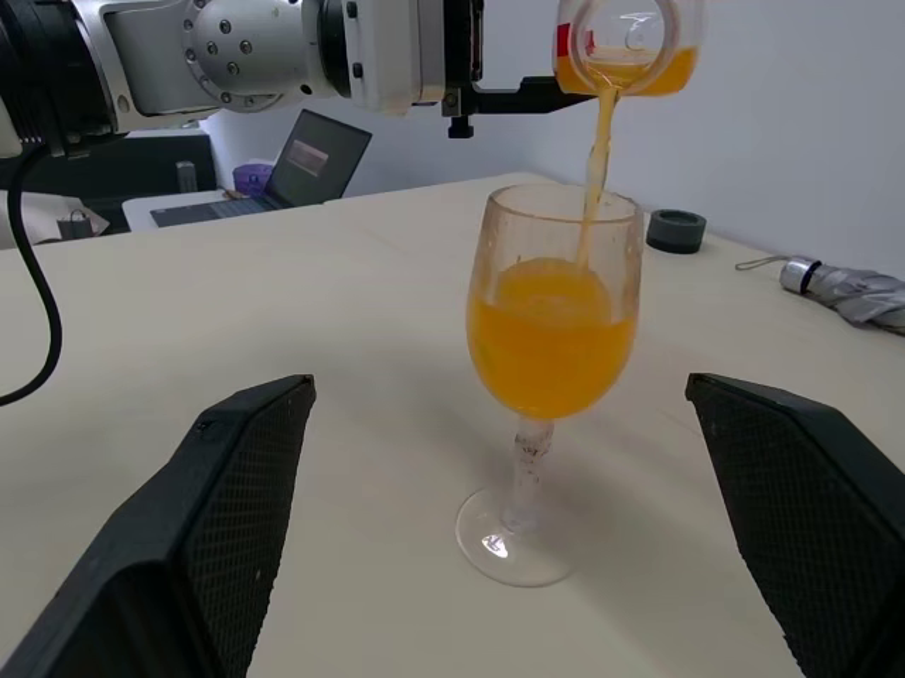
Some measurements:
Q1. More than 100 millimeters wide: is that true of the drink located at x=547, y=346? Answer yes or no.
A1. no

Q2. Give an estimate of the distance between the cap located at x=673, y=232 and the drink located at x=547, y=346.
A2. about 514 millimeters

